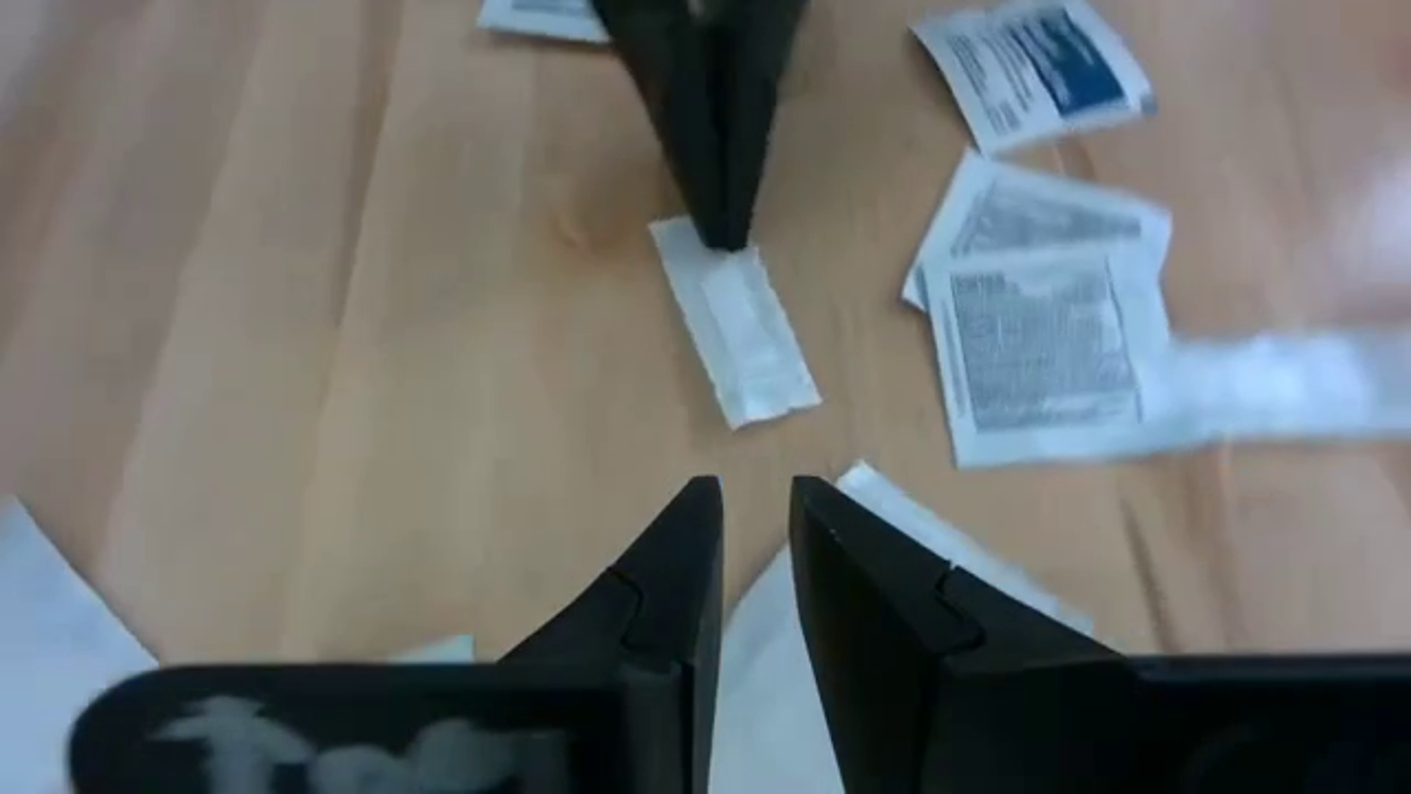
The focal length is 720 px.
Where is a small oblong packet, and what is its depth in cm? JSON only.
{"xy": [735, 325], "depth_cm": 16.8}
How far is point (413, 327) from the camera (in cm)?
17.6
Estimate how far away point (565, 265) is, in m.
0.179
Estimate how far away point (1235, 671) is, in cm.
3.7
